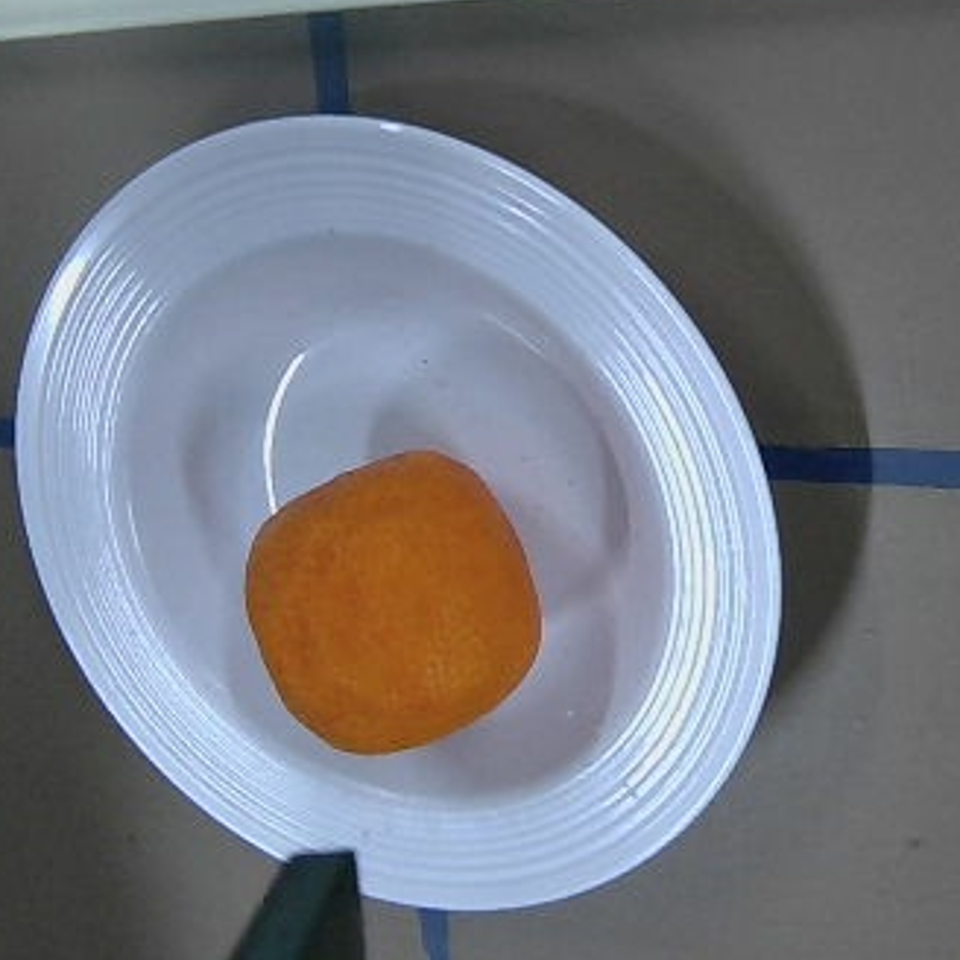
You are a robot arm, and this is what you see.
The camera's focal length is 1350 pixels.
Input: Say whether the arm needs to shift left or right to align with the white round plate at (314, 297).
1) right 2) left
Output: 2) left
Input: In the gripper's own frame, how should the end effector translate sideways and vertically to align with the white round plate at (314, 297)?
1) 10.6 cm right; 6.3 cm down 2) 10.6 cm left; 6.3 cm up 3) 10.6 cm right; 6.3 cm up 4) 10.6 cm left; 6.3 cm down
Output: 2) 10.6 cm left; 6.3 cm up
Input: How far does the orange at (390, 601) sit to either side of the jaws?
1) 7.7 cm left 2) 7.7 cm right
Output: 1) 7.7 cm left
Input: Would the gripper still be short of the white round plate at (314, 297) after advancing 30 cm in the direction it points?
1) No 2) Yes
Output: 1) No
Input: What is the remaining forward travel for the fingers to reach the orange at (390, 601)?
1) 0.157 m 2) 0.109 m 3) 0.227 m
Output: 1) 0.157 m
